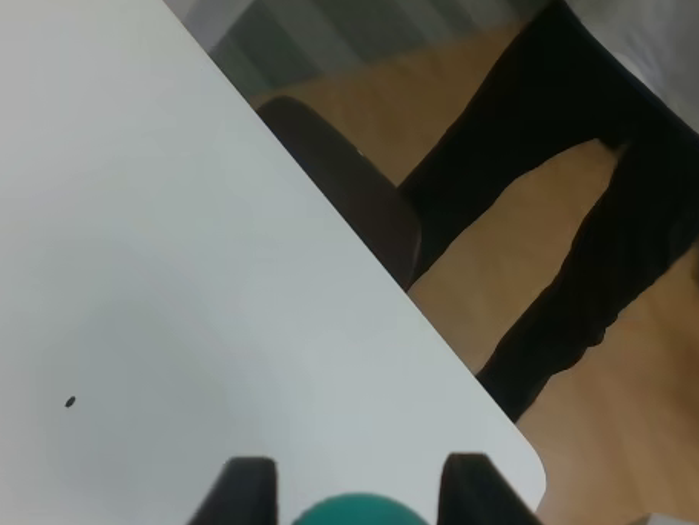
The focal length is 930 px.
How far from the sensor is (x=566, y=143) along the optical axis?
1290mm

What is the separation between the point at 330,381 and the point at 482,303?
1709 mm

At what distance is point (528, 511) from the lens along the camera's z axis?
0.102 metres

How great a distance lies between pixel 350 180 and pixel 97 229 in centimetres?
71.6

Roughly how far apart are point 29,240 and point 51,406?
3.87 inches

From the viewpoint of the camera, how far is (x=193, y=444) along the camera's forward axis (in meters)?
0.481

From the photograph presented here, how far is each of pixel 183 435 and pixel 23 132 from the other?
0.650ft

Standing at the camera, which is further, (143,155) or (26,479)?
(143,155)

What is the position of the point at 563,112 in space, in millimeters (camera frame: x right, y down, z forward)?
(281, -196, 1243)

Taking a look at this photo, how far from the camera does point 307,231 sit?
26.20 inches

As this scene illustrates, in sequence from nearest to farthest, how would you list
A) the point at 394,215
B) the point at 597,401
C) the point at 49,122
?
the point at 49,122 < the point at 394,215 < the point at 597,401

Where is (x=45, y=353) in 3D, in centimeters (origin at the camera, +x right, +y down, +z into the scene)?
(-14.9, 4.5, 45.2)

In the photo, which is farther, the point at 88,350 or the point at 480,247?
the point at 480,247

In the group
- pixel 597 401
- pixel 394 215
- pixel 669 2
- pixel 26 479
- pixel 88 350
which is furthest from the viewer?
pixel 597 401

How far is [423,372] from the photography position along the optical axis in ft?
2.166

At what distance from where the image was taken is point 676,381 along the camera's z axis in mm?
2734

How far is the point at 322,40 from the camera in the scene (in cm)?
253.9

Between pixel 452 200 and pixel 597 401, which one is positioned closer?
pixel 452 200

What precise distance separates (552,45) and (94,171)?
0.810 meters

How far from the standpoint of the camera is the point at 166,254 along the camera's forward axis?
1.809 feet

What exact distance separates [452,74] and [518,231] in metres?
0.641

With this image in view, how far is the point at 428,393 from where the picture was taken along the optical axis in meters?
0.648

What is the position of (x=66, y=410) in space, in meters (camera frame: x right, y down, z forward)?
(-0.135, 0.071, 0.441)
